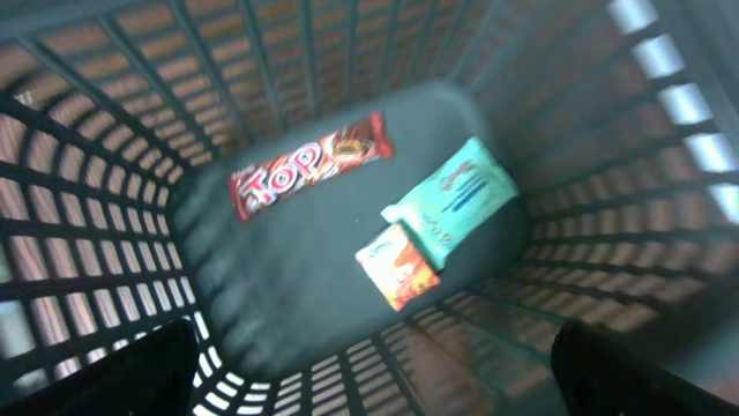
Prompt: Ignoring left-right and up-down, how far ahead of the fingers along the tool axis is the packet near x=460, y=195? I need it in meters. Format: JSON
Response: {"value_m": 0.297}

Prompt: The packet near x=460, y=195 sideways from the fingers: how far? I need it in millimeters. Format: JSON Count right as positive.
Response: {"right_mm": 94}

